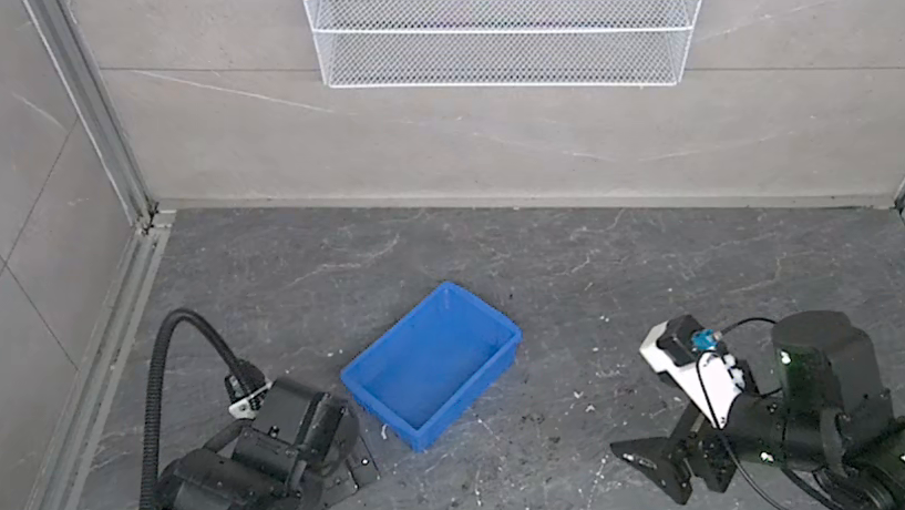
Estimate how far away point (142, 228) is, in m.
1.266
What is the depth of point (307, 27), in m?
0.890
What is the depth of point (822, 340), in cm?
58.0
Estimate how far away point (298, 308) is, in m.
1.112
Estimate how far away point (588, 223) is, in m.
1.219
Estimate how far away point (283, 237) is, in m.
1.193
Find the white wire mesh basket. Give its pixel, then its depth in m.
(373, 26), 0.959 m
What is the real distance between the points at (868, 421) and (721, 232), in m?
0.644
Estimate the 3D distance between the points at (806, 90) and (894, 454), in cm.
69.6
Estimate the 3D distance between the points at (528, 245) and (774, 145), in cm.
39.4
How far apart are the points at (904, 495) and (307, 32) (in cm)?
72.5
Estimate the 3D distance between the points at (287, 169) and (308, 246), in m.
0.134
